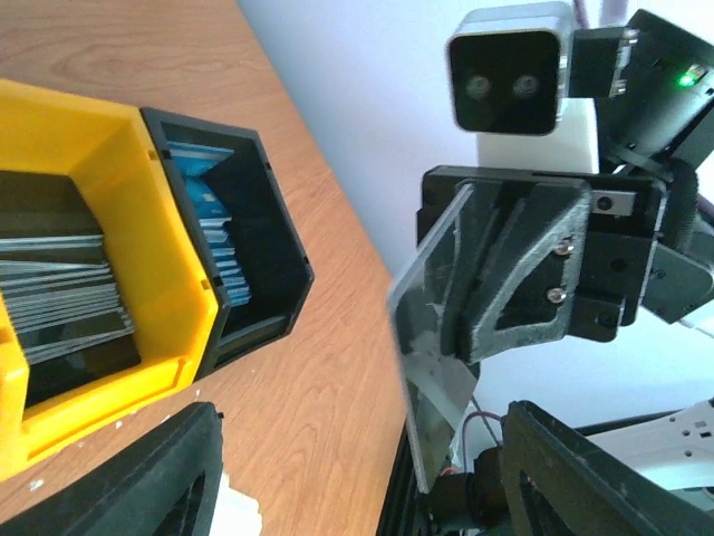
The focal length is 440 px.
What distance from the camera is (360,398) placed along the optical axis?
1.714 ft

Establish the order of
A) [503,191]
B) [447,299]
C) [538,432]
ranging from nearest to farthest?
[538,432]
[447,299]
[503,191]

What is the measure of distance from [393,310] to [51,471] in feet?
0.808

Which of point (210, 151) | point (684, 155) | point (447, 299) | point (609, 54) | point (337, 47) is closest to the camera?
point (447, 299)

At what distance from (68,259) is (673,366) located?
846mm

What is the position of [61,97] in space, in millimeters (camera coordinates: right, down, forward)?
(-157, -93, 233)

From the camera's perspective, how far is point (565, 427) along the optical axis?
77 millimetres

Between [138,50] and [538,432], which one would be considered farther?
[138,50]

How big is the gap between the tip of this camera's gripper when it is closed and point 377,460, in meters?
0.452

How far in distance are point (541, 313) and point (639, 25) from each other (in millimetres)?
147

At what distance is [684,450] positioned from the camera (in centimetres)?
38.8

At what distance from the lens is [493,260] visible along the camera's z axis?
150 millimetres

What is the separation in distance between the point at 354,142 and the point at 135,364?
0.509 meters

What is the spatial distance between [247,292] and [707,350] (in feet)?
2.381

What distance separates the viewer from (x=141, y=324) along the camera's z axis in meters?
0.290

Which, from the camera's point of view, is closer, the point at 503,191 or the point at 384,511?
the point at 503,191

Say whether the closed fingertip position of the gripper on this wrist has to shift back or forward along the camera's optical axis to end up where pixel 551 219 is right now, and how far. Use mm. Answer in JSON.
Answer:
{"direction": "forward", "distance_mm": 62}

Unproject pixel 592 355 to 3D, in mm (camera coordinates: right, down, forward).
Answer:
(411, 148, 743)

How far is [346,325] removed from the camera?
0.552 m

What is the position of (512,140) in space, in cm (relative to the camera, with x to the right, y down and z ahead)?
(7.0, -5.7, 19.1)

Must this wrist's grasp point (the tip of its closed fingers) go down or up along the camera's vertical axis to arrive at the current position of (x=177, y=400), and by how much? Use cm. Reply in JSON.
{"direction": "down", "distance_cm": 6.1}

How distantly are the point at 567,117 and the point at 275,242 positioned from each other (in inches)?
10.39

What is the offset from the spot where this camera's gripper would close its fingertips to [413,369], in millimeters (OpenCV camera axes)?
(14, -10, 15)

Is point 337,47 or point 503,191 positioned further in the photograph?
point 337,47

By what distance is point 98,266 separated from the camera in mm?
279

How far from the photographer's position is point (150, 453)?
7.0cm

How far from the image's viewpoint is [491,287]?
14.3cm
